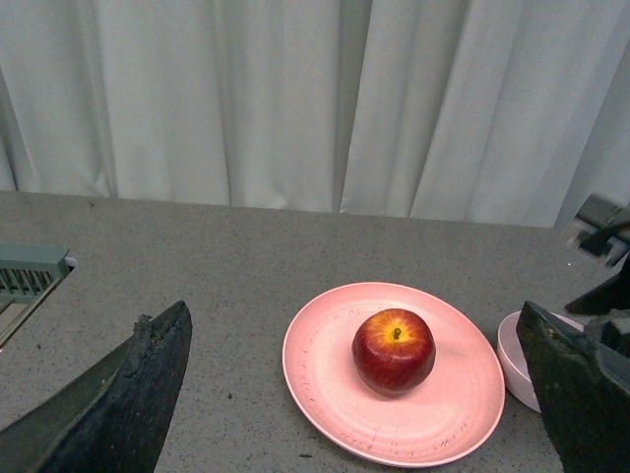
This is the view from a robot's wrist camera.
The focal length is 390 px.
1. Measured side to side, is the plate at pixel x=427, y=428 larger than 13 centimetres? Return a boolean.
True
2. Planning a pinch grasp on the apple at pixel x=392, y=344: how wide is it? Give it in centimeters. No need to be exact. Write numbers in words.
Eight centimetres.
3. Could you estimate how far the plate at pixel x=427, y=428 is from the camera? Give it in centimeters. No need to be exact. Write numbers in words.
Thirty-seven centimetres.
